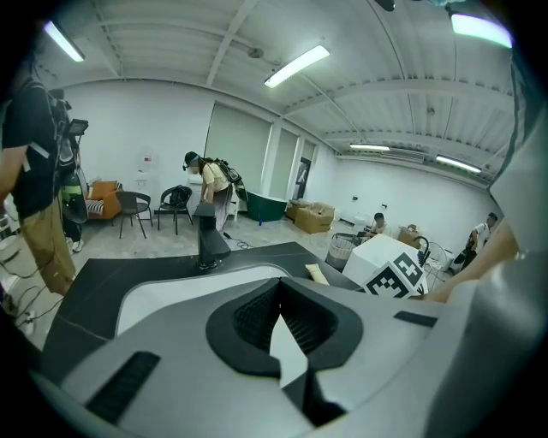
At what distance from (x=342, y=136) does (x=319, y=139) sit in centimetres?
97.7

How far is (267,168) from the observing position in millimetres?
3304

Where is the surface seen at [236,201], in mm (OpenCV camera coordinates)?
(-826, -333, 2617)

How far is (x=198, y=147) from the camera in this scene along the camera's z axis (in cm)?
222.9

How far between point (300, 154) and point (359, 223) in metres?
3.00

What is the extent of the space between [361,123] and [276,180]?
274.4 centimetres

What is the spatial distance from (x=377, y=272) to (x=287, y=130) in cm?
404.3

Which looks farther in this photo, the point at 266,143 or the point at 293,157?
the point at 293,157

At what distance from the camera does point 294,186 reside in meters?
4.11

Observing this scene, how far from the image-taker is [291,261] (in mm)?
469

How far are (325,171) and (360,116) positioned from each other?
255.7 centimetres

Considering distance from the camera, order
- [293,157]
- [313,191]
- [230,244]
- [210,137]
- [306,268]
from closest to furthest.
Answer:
[306,268] < [230,244] < [210,137] < [293,157] < [313,191]

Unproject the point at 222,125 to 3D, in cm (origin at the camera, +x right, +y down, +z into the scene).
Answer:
(-119.2, -203.0, 237.2)

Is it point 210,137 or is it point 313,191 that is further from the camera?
point 313,191

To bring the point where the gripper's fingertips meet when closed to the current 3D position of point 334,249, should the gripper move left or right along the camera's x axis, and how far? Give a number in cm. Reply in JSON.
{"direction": "right", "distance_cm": 72.6}

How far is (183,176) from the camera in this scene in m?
2.24

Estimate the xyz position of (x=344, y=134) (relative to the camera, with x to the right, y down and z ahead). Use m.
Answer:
(2.005, -2.440, 3.172)

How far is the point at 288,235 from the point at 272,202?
84.3 cm

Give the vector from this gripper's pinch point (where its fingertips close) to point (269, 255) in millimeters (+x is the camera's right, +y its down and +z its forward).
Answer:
(-35, 91, 367)

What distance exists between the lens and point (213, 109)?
2.12 meters

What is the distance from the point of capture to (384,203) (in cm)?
369.0

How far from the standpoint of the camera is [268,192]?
11.679 feet

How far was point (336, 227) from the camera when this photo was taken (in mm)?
3819

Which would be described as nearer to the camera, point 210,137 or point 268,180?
point 210,137

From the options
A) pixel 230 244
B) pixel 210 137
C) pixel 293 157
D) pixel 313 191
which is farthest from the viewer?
pixel 313 191

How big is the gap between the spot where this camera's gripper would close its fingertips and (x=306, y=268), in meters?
0.35

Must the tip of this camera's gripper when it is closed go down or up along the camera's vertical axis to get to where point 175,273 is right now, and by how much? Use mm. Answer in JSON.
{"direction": "down", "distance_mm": 99}
